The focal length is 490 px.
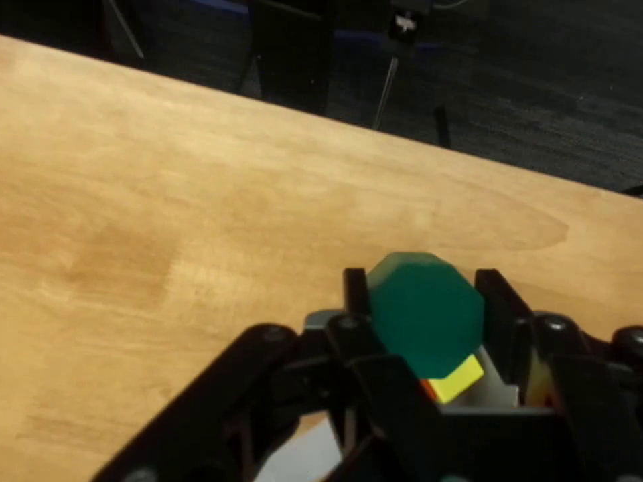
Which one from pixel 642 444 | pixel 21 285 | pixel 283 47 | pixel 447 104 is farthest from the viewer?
pixel 447 104

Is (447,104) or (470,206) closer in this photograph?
(470,206)

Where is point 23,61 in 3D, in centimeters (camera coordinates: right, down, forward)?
(-18.7, -11.3, 31.3)

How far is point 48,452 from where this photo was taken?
266 mm

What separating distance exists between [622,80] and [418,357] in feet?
4.208

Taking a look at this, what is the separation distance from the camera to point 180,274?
288 millimetres

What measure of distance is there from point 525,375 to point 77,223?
26.2 centimetres

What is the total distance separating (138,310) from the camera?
0.283 metres

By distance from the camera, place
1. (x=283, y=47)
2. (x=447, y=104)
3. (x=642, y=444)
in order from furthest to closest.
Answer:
1. (x=447, y=104)
2. (x=283, y=47)
3. (x=642, y=444)

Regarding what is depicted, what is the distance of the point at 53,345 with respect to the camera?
0.911 ft

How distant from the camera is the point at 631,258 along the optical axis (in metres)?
0.299

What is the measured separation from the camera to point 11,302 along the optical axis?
282 millimetres

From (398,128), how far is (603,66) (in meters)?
0.523

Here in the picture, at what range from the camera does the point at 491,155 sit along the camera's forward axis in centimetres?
110.9

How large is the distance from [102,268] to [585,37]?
1.273 meters

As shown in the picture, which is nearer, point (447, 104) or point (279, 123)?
point (279, 123)

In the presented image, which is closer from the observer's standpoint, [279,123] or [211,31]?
[279,123]

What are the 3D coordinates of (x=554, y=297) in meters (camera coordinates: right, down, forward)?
(0.140, 0.034, 0.292)

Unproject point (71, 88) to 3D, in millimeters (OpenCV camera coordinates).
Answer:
(-156, -95, 310)

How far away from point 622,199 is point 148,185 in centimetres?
29.4

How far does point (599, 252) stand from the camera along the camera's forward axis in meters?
0.299

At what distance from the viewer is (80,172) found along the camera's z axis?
29.9 centimetres

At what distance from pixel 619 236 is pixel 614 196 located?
0.026 meters
